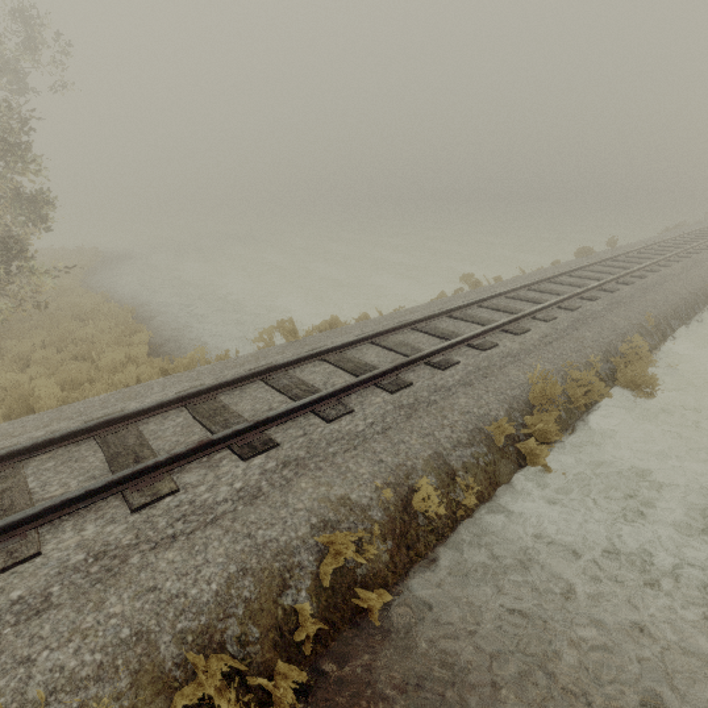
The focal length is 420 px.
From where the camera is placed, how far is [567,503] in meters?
6.13

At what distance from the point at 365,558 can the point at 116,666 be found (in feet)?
8.00

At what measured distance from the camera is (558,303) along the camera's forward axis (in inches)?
470

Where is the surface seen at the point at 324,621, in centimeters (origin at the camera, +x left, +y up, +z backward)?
(30, -262, -422)

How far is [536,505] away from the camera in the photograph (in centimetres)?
605

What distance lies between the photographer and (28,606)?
3.78 meters

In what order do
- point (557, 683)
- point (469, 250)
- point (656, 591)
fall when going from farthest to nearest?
point (469, 250) → point (656, 591) → point (557, 683)

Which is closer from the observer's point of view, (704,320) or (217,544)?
(217,544)

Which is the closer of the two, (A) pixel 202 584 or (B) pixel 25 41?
(A) pixel 202 584

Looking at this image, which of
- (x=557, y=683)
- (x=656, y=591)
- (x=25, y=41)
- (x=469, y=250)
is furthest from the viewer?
(x=469, y=250)

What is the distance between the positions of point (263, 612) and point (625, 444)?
673 centimetres

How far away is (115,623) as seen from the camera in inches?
146

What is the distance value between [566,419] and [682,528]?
2.30 metres

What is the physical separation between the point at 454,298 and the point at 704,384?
6499 mm

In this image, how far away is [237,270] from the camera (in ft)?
72.8

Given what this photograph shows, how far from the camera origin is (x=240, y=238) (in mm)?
33699

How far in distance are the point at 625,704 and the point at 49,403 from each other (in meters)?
8.89

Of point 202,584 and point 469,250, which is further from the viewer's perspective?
point 469,250

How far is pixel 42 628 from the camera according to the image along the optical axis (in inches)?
144

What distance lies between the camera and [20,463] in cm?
542

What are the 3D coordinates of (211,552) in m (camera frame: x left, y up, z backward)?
(1.50, -2.05, -4.40)
